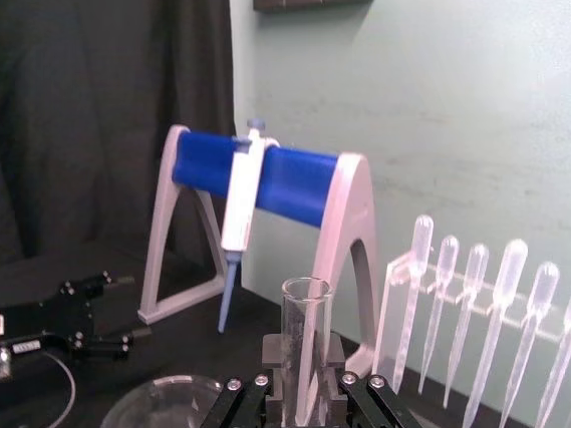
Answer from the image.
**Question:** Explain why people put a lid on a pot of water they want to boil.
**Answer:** A lid traps heat and steam, so the water boils faster.

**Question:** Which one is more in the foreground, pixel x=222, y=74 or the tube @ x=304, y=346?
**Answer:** The tube @ x=304, y=346.

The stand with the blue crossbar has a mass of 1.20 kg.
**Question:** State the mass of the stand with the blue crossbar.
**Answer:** 1.20 kg

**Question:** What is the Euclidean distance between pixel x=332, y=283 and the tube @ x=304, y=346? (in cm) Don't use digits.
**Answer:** Twenty-three centimetres.

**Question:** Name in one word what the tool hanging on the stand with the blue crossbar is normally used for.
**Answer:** Pipetting

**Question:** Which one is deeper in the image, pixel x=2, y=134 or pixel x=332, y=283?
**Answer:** Pixel x=2, y=134.

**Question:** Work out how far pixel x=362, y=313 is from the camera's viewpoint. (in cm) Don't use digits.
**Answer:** Forty-seven centimetres.

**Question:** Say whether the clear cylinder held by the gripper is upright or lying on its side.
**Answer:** It is upright.

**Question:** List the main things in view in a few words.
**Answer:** Pipette on a stand, clear tube, droppers in a rack, clear round dish, robot gripper, dark curtain

